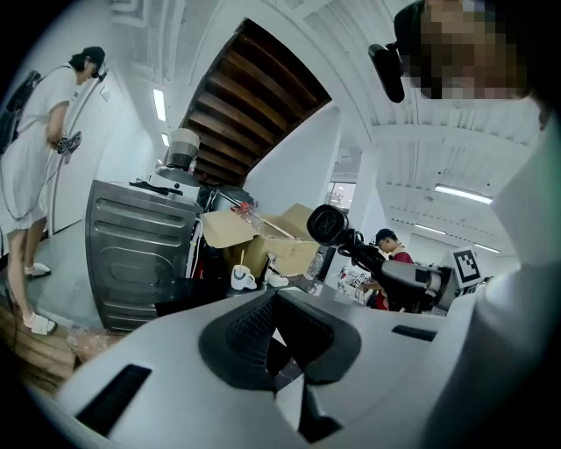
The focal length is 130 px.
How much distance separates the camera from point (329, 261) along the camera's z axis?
77.09 inches

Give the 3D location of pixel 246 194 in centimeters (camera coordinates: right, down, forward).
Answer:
(-42.9, -38.7, 168.7)

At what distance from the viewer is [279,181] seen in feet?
5.88

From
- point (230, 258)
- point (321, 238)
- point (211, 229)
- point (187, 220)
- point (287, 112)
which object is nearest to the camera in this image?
point (321, 238)

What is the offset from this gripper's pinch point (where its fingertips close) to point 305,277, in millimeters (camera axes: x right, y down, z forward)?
(192, 362, 855)

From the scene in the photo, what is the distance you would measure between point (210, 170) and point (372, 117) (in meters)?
2.75

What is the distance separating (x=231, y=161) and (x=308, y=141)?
1.38 m

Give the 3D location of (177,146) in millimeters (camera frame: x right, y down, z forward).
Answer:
(-1135, -857, 1134)

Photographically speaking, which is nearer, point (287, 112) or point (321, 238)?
point (321, 238)

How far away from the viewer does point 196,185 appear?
129.1 cm

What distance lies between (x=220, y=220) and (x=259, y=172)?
1.73 metres

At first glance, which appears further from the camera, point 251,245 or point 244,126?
point 244,126

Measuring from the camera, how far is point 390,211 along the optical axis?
170.99 inches

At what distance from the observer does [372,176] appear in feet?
5.55

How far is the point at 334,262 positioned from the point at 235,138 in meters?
2.34

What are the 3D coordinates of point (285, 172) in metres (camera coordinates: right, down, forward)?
(0.080, -0.705, 1.743)

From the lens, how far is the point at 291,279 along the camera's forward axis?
867 millimetres

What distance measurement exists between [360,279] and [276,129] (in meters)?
2.23

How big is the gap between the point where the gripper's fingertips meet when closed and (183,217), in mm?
617

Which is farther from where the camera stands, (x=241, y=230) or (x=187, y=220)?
(x=241, y=230)

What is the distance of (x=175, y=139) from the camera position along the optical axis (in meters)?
1.11

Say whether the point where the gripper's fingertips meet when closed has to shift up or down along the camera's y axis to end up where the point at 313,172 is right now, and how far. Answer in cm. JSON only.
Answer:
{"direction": "up", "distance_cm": 63.0}

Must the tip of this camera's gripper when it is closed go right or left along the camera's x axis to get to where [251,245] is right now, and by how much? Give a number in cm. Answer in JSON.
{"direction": "left", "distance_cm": 16.5}

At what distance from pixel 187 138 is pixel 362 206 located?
2.41m

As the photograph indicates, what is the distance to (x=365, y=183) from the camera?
175.0 centimetres

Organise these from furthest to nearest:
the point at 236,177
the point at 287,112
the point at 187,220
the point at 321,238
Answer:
the point at 236,177 → the point at 287,112 → the point at 187,220 → the point at 321,238

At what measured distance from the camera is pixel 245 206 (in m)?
1.01
